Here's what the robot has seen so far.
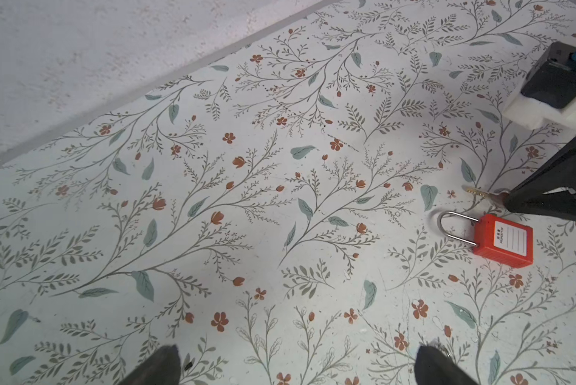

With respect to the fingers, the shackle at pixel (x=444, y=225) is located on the right.
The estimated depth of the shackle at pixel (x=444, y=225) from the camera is 28 cm.
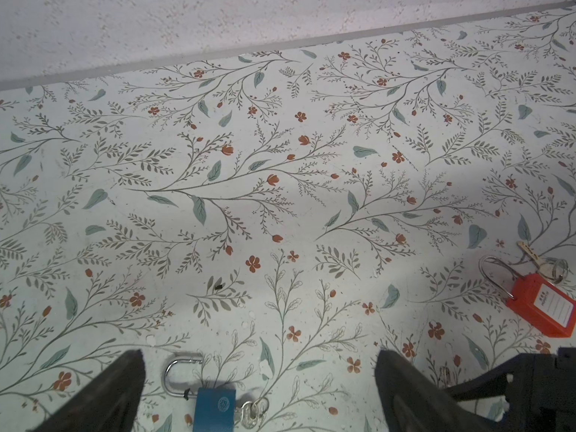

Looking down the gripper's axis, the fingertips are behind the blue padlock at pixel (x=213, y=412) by 6 cm.
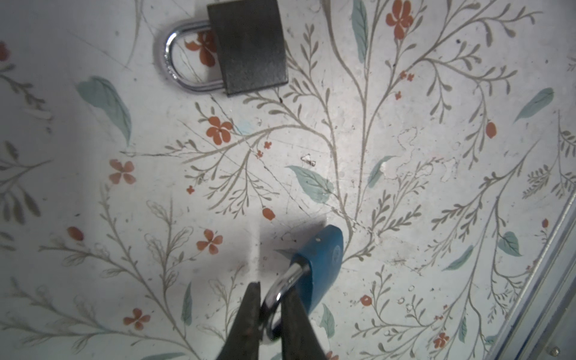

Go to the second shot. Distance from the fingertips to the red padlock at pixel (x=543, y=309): 32 cm.
